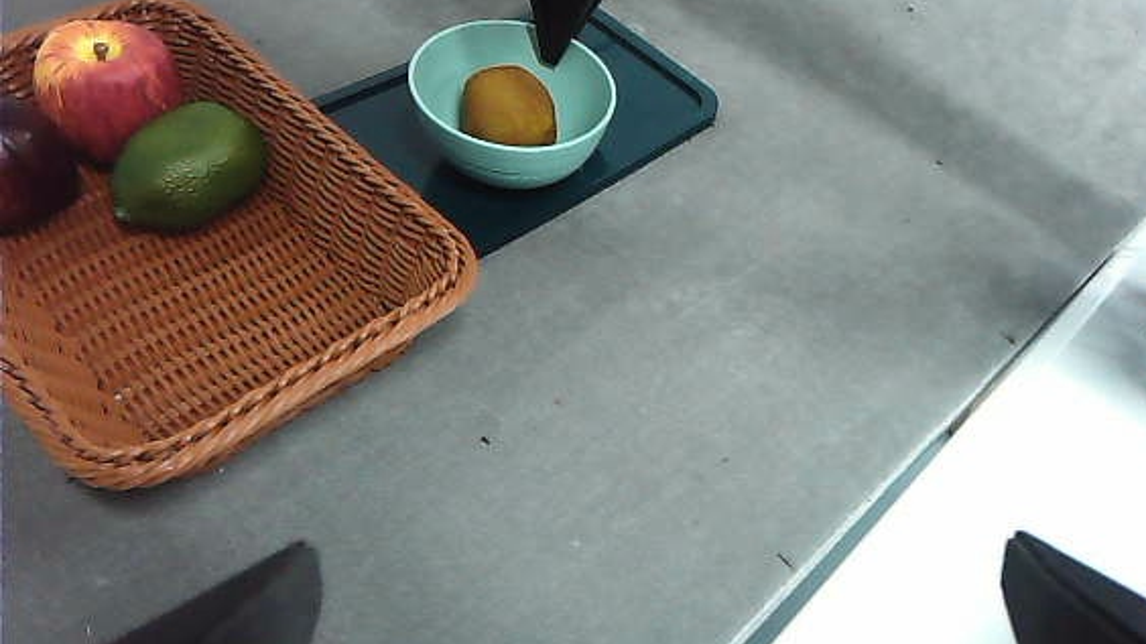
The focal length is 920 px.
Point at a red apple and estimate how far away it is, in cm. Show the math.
Pixel: (102, 63)
Edges: (53, 122), (155, 32)
Size in pixels = √((155 - 53)² + (122 - 32)²) = 136 px
Physical size ≈ 6.9 cm
Depth = focal length · physical size / size in pixels = 920 · 6.9 / 136 = 46.7 cm
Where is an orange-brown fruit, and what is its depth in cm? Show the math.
Pixel: (506, 106)
Edges: (462, 105), (553, 105)
Size in pixels = 553 - 462 = 91 px
Physical size ≈ 5.5 cm
Depth = focal length · physical size / size in pixels = 920 · 5.5 / 91 = 55.6 cm
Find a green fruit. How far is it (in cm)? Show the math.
Pixel: (187, 165)
Edges: (158, 115), (211, 220)
Size in pixels = √((211 - 158)² + (220 - 115)²) = 118 px
Physical size ≈ 5.8 cm
Depth = focal length · physical size / size in pixels = 920 · 5.8 / 118 = 45.2 cm
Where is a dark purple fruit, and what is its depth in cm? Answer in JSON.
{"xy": [27, 169], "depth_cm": 45.3}
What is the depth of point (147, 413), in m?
0.427
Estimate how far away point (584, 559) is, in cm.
42.7
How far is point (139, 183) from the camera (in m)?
0.460
